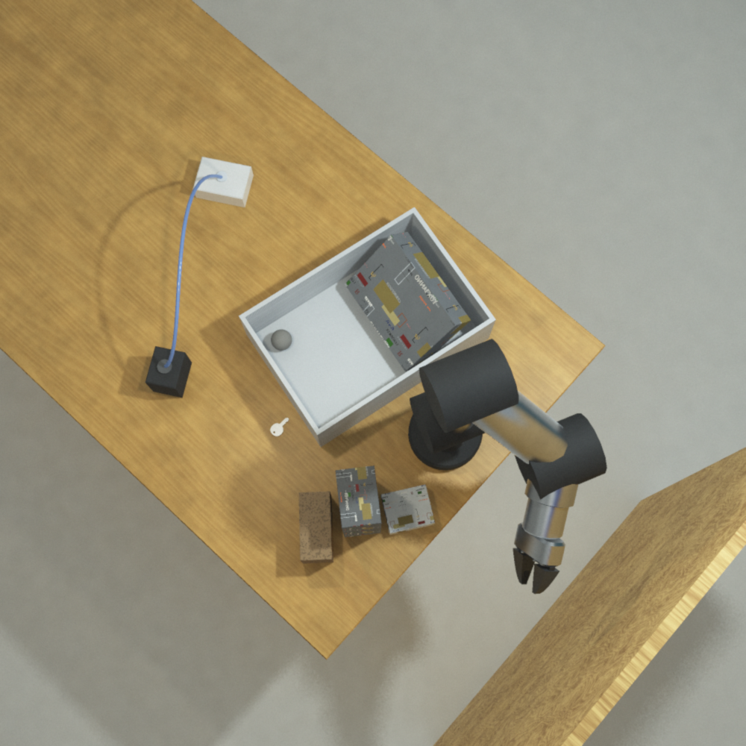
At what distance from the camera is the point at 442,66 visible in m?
2.929

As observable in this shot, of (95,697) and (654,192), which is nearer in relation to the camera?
(95,697)

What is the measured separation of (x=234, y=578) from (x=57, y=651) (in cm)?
46.3

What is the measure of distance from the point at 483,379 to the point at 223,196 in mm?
792

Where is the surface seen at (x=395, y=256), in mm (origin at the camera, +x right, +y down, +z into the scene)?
(40, -211, 1873)

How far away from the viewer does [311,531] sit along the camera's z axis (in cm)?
180.8

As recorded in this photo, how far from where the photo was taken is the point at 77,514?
8.591ft

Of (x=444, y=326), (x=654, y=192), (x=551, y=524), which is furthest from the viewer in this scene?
(x=654, y=192)

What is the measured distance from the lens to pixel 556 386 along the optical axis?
1.949 metres

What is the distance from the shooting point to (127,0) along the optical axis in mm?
2153

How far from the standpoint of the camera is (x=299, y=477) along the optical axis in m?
1.907

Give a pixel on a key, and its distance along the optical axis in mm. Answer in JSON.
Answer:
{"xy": [278, 427], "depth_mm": 1926}

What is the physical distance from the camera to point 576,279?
9.096 feet

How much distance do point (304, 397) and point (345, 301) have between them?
0.204 m

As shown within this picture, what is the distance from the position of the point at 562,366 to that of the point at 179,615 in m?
1.196

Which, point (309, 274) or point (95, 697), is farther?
point (95, 697)

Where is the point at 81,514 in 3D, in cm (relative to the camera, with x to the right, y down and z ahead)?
(-73.6, 35.7, 261.8)

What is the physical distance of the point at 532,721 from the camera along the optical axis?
1657mm
